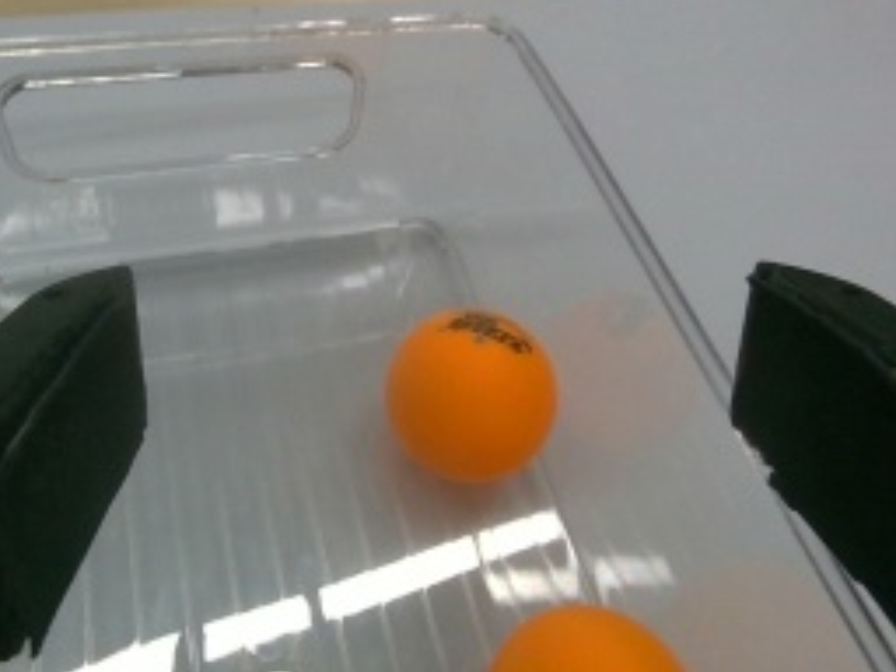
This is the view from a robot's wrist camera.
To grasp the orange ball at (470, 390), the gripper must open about 3.8 centimeters.
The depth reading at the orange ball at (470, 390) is 16.6 centimeters.
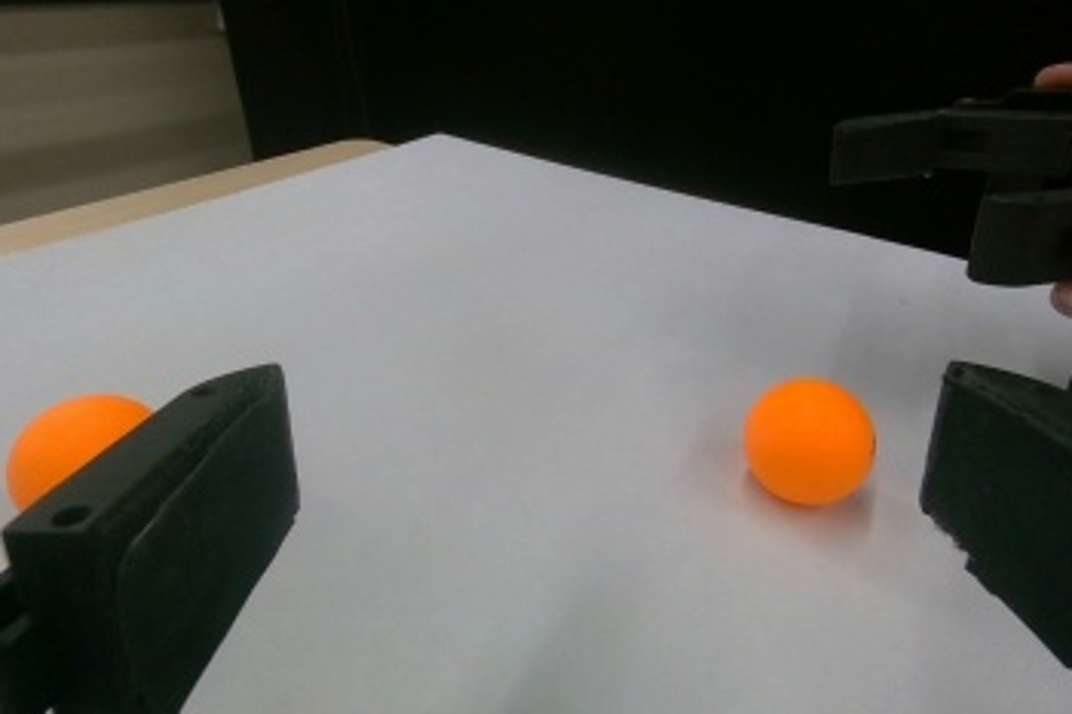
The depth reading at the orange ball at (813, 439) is 19.9 centimeters.
